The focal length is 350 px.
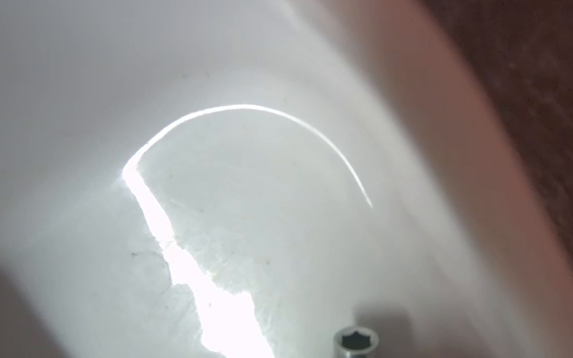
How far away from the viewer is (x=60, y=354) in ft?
0.38

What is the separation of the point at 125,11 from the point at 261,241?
0.205 feet

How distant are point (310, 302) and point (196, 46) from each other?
0.07 metres

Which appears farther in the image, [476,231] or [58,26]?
[58,26]

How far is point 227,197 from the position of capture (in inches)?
3.75

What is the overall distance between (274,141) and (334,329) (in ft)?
0.17

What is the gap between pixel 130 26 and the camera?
0.10 metres

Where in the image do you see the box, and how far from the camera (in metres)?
(82,62), 0.102 metres

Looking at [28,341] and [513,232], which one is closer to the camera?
[513,232]

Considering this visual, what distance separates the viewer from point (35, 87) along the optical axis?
0.11 metres

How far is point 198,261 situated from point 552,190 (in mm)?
95

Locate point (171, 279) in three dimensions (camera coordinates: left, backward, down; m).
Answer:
(0.031, -0.103, 0.026)

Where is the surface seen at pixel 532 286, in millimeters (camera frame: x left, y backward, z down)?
(-66, -80, 27)

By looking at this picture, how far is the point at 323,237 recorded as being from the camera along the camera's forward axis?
90 millimetres

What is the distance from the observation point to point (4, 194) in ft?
0.37

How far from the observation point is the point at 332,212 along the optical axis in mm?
89

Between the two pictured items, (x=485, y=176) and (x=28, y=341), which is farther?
(x=28, y=341)

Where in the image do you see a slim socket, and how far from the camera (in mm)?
(356, 356), 81 mm

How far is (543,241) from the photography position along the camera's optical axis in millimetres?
78
